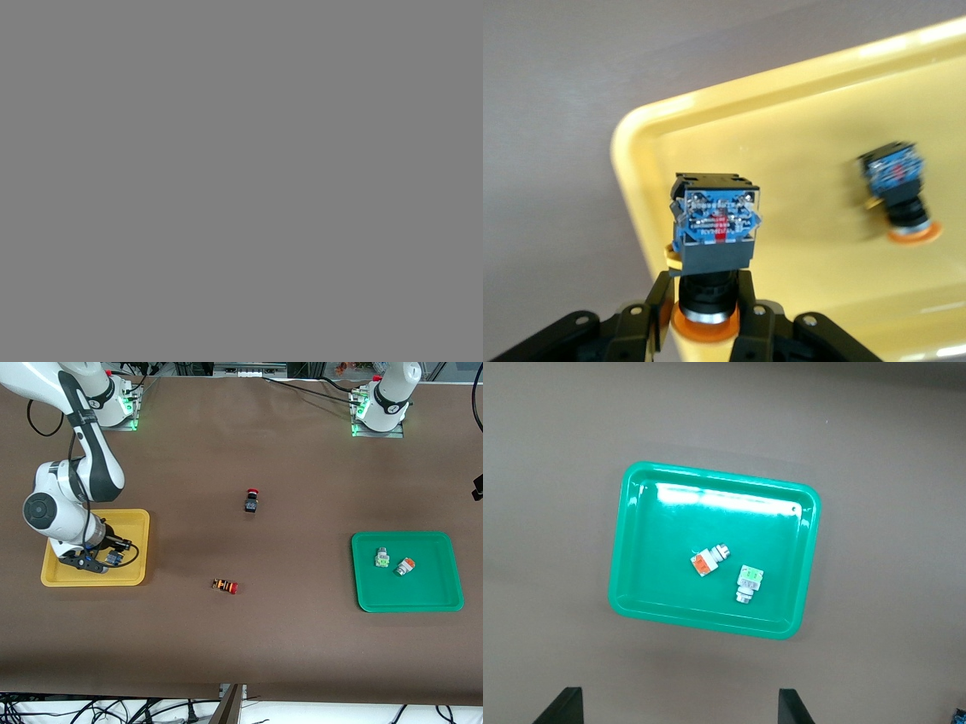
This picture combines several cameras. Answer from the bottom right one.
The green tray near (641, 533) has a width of 33 cm.
